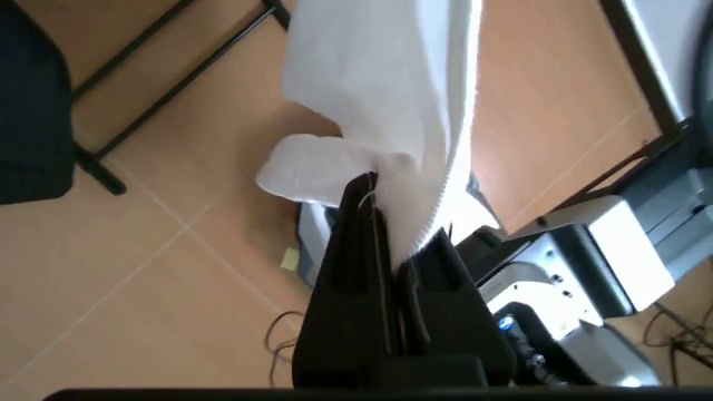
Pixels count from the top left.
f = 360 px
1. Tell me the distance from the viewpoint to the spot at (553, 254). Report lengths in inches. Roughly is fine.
In this image, the depth of the spot at (553, 254) is roughly 17 in.
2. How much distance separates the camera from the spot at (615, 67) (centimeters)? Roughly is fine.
The camera is separated from the spot at (615, 67) by 147 cm.
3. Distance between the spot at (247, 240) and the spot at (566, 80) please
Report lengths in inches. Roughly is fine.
Taking depth into account, the spot at (247, 240) and the spot at (566, 80) are 54 in apart.
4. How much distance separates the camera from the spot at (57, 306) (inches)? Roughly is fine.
The spot at (57, 306) sits 47 in from the camera.
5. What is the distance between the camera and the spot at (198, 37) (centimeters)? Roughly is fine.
The spot at (198, 37) sits 114 cm from the camera.
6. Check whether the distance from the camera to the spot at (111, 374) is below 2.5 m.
Yes.
